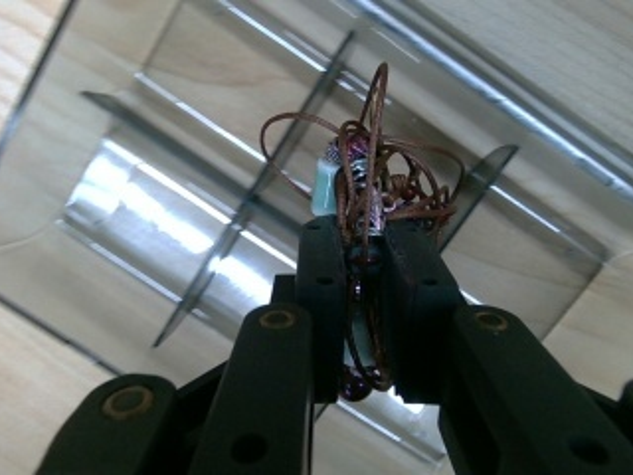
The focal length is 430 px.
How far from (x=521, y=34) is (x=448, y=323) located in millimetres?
116

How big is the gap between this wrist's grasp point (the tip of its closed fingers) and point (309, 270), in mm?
32

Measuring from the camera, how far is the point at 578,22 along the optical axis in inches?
5.53

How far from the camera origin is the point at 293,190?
0.518ft

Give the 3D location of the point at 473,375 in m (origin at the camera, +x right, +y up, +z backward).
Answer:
(0.023, -0.020, -0.062)

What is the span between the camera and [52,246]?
16.9 centimetres

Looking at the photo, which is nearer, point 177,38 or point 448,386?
point 448,386

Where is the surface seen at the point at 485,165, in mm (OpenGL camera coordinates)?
(60, 26, -151)

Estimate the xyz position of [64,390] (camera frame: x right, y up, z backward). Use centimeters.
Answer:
(-10.6, -6.4, -18.1)

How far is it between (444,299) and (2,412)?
7.96 inches

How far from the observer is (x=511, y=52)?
144 mm

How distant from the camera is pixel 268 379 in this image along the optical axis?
5.8 centimetres

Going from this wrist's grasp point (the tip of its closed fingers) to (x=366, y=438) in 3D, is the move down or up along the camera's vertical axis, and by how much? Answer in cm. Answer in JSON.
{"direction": "down", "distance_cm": 7.6}

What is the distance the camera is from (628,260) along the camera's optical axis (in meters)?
0.154

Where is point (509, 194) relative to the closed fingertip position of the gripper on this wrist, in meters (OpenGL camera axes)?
(0.058, 0.022, -0.040)

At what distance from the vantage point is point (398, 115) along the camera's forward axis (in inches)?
5.90

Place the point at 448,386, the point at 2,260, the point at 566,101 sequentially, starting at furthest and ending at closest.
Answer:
the point at 2,260
the point at 566,101
the point at 448,386

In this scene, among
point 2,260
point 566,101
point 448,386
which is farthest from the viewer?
point 2,260

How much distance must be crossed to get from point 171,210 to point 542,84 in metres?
0.140

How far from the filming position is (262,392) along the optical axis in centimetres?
5.6

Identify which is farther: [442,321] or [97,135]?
[97,135]

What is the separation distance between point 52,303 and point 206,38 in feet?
0.395

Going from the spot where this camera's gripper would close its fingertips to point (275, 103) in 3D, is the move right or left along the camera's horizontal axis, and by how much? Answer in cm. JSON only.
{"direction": "left", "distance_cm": 2.5}

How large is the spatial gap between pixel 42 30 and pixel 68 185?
0.055 m

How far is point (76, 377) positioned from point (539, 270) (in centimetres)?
18.9

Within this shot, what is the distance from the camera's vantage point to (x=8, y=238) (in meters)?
0.170
